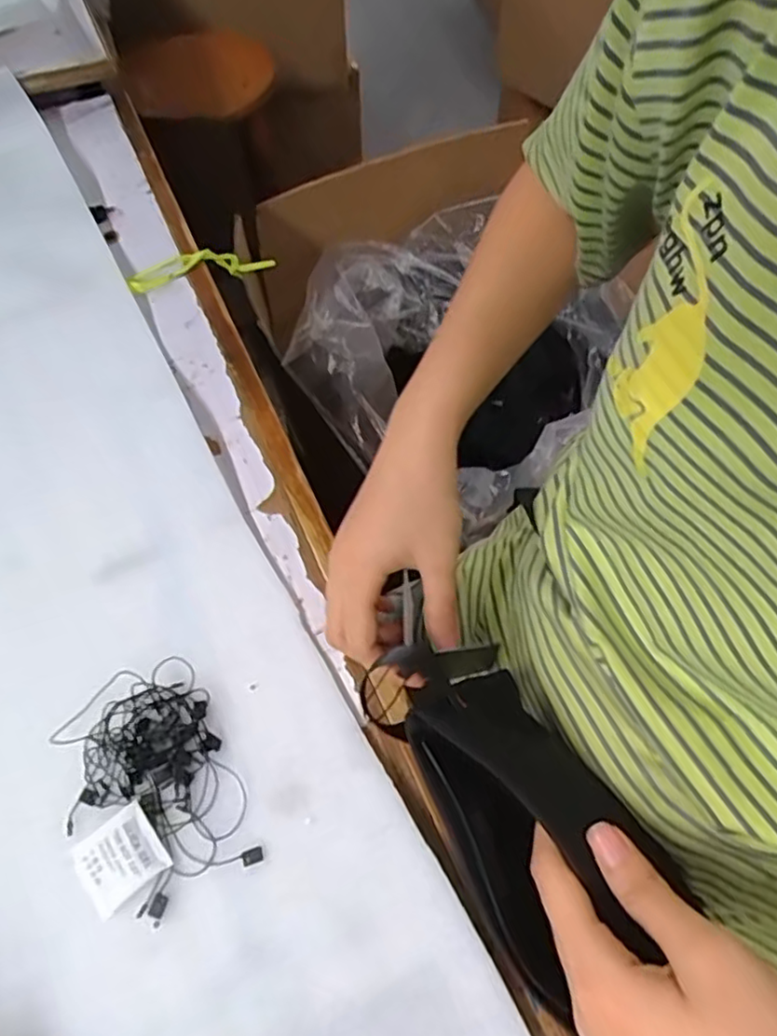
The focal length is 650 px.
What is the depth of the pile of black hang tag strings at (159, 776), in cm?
35.3
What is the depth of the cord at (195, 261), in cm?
58.6
